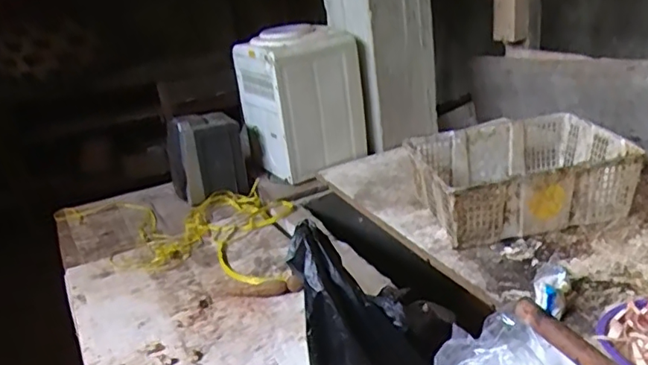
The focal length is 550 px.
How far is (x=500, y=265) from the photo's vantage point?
117.5cm

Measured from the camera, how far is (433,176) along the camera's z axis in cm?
125.0

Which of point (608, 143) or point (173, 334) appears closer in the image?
point (173, 334)

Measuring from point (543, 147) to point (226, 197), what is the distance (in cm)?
95.4

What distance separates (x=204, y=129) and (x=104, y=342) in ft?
2.55

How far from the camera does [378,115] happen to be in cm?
183.0

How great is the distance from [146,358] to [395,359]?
1.697ft

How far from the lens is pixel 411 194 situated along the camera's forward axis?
1502 millimetres

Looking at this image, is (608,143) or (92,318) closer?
(92,318)

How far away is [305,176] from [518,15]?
0.93m

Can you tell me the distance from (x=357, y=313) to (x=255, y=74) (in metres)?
1.15

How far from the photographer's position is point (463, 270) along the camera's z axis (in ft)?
3.85

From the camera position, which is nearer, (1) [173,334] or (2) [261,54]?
(1) [173,334]

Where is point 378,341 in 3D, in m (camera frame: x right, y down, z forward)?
(0.083, 0.244, 0.851)

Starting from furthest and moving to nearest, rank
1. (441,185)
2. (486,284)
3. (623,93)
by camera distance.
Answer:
1. (623,93)
2. (441,185)
3. (486,284)

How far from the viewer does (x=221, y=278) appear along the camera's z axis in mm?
1327

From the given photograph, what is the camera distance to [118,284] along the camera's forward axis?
1352 mm

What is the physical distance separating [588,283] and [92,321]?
102.3cm

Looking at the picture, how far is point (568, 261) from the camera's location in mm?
1157

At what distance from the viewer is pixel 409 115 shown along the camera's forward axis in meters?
1.84

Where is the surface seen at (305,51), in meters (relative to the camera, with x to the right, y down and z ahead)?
(-0.055, -0.393, 1.657)

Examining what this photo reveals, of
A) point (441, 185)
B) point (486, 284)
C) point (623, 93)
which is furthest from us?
point (623, 93)

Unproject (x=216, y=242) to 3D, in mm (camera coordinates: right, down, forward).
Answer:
(-291, 162, 1496)
